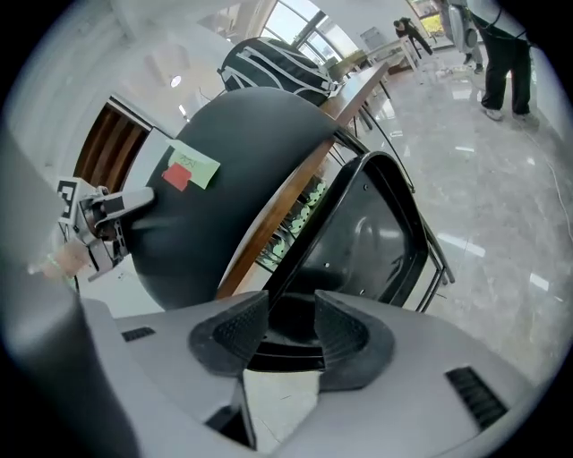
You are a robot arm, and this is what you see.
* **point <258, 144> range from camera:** 17 cm
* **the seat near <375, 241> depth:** 23 cm
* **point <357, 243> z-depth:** 21 cm
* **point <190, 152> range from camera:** 16 cm
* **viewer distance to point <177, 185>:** 16 cm
